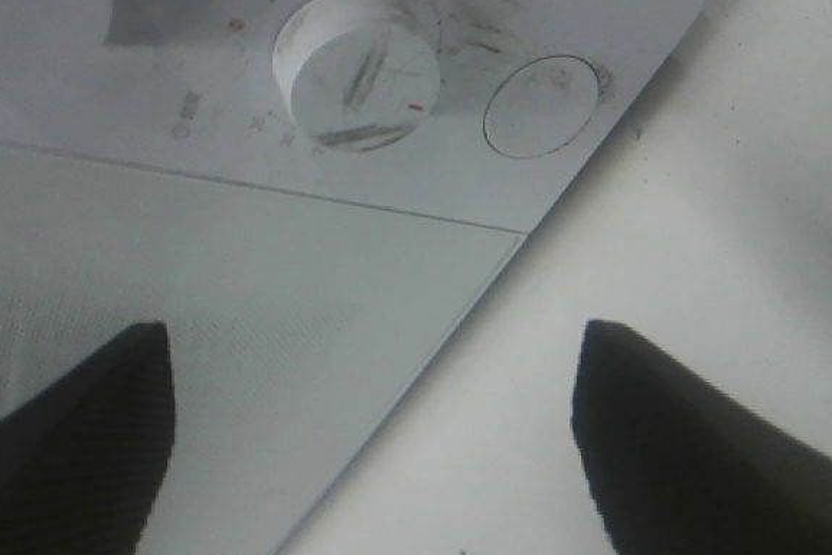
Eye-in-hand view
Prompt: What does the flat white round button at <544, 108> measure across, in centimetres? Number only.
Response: 3.4

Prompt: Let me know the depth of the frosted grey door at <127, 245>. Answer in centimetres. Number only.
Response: 19.8

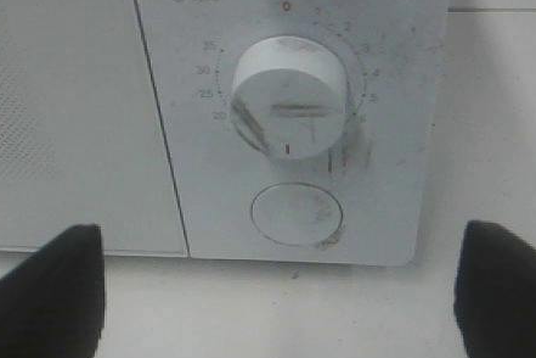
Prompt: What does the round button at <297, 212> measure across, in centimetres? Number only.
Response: 3.5

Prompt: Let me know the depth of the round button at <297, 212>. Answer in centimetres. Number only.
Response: 23.3

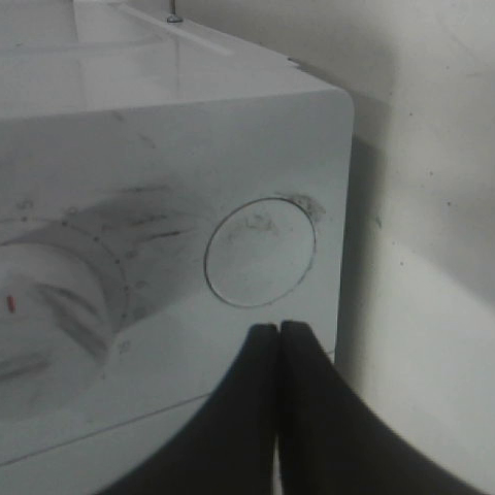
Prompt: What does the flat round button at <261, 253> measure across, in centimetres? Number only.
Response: 3.6

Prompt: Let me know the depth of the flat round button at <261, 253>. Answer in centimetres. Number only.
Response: 14.9

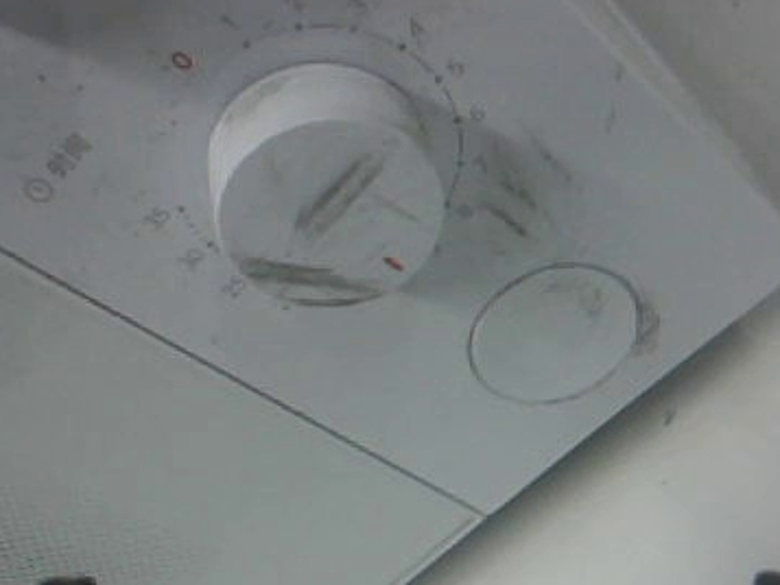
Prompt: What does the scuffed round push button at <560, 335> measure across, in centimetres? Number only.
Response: 3.4

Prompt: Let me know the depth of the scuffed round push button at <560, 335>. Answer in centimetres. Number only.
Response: 21.7

